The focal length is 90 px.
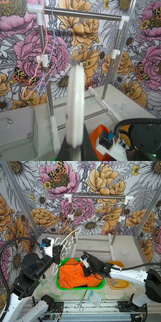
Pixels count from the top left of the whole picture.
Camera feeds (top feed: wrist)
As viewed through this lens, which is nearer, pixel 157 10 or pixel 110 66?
pixel 110 66

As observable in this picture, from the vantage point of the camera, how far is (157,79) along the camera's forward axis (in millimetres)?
703

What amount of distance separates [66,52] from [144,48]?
0.62 meters

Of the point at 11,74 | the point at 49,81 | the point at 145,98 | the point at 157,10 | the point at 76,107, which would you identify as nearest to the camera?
the point at 76,107

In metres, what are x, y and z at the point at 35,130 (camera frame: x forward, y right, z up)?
(0.438, -0.221, -0.227)

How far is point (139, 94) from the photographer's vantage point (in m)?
0.84

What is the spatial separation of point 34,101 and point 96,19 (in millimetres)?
735

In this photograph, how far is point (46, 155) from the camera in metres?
0.43

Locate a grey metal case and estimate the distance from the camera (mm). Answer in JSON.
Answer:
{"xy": [0, 132], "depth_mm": 341}

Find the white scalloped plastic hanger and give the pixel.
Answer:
(74,105)

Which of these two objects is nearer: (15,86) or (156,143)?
(156,143)

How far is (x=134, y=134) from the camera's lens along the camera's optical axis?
0.21 meters

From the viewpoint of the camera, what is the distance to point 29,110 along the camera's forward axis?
0.43 metres

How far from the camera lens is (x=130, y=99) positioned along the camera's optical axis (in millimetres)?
823

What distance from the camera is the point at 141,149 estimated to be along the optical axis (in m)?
0.19

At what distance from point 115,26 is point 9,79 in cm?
86.5

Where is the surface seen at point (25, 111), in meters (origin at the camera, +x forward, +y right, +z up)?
(0.428, -0.266, -0.139)

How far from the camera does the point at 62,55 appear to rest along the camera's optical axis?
2.086 ft

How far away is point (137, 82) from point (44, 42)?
32.80 inches
